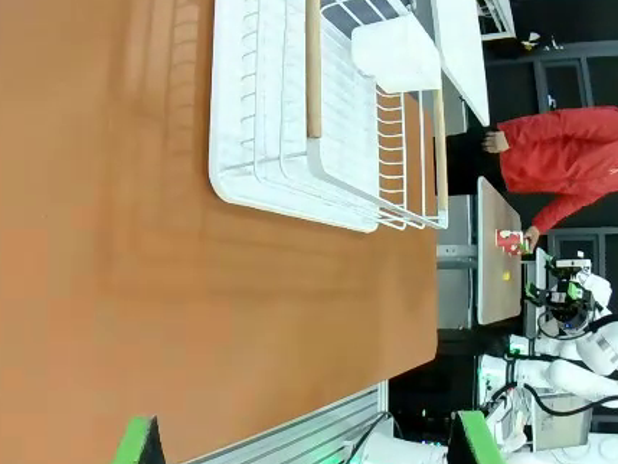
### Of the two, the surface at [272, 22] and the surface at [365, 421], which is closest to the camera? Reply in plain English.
Of the surface at [272, 22] and the surface at [365, 421], the lower depth value goes to the surface at [272, 22].

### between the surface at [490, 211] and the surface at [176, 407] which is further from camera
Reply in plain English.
Looking at the surface at [490, 211] and the surface at [176, 407], the one further back is the surface at [490, 211].

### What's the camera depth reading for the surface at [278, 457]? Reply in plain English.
The camera depth at the surface at [278, 457] is 758 millimeters.

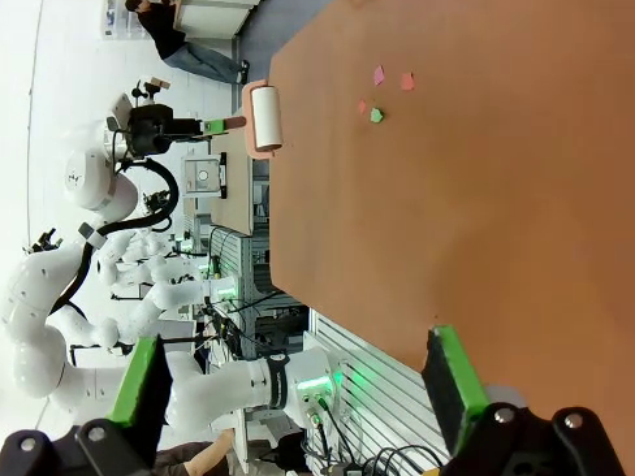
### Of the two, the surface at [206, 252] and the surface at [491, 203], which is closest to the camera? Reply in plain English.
Of the surface at [206, 252] and the surface at [491, 203], the lower depth value goes to the surface at [491, 203].

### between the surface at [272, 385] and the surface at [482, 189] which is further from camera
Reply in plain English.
Looking at the surface at [272, 385] and the surface at [482, 189], the one further back is the surface at [272, 385].

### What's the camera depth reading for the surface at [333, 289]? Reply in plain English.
The camera depth at the surface at [333, 289] is 851 millimeters.

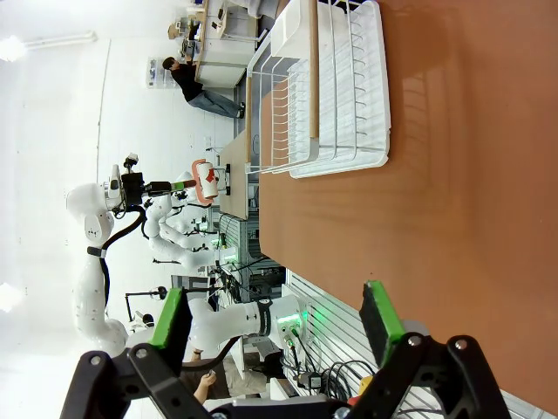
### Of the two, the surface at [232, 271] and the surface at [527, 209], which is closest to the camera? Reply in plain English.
Of the surface at [232, 271] and the surface at [527, 209], the lower depth value goes to the surface at [527, 209].

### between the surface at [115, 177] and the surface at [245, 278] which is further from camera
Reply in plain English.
Looking at the surface at [115, 177] and the surface at [245, 278], the one further back is the surface at [245, 278].

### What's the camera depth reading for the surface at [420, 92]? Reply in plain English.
The camera depth at the surface at [420, 92] is 419 millimeters.

